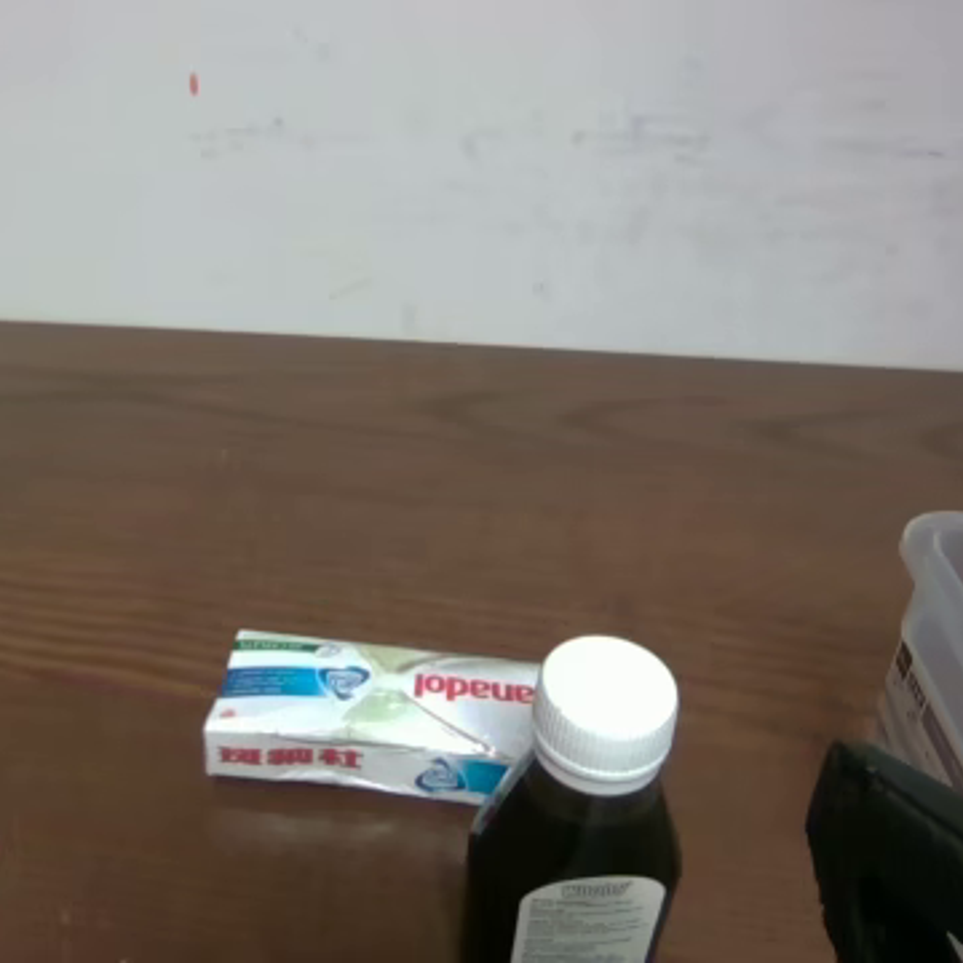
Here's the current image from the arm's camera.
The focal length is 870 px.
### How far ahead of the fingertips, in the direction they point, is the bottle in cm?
6.7 cm along the approach axis.

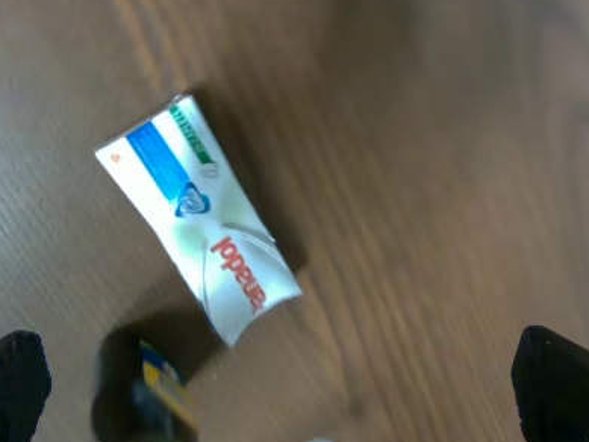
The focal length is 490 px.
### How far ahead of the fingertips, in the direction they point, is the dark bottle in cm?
6.4 cm along the approach axis.

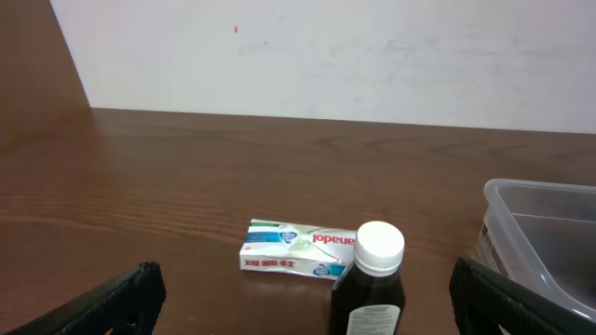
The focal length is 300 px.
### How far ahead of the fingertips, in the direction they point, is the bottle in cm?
6.7 cm along the approach axis.

